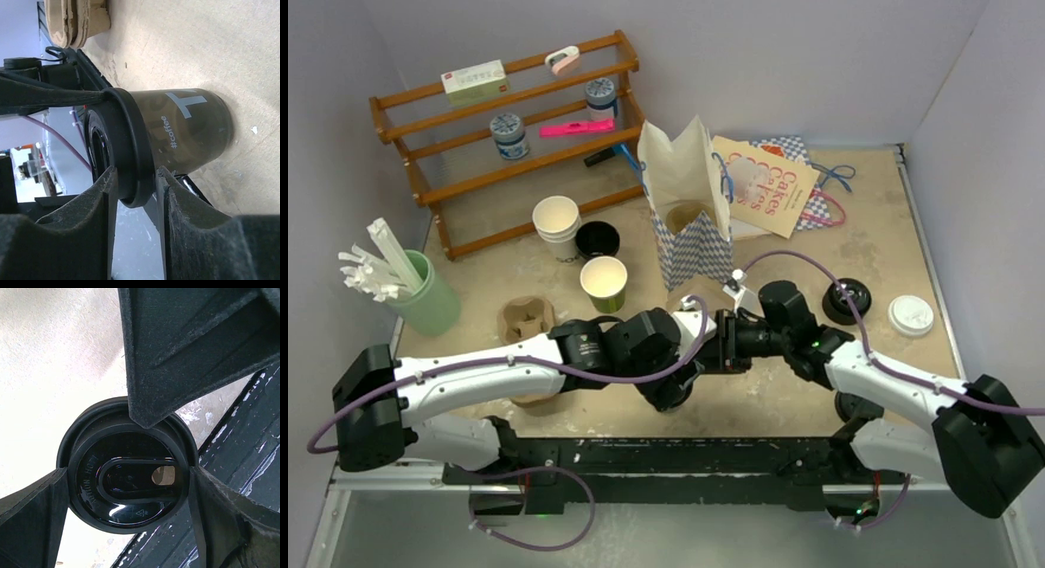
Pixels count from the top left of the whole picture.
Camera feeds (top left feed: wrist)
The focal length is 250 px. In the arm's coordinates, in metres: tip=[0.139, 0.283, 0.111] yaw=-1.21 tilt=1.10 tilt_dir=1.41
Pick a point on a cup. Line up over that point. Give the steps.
Cup: at (185, 131)
Going straight down, the gripper lands at: (137, 169)
Error right in the image ≈ -0.011 m, after correcting for the viewing angle (in raw pixels, the point is right of the landing spot)
Error up in the image ≈ 0.011 m
Image right, in the arm's axes = (cos(yaw), sin(yaw)) = (cos(-1.21), sin(-1.21)) = (0.353, -0.936)
Image up, in the arm's axes = (-sin(yaw), cos(yaw)) = (0.936, 0.353)
Move = error right * image right + error up * image up = -0.011 * (0.353, -0.936) + 0.011 * (0.936, 0.353) = (0.006, 0.014) m
Target = tip + move = (0.139, 0.283) + (0.006, 0.014) = (0.145, 0.297) m
Distance to move = sqrt(0.006^2 + 0.014^2) = 0.015 m
Already lined up (within 0.02 m)? 0.015 < 0.02, so yes
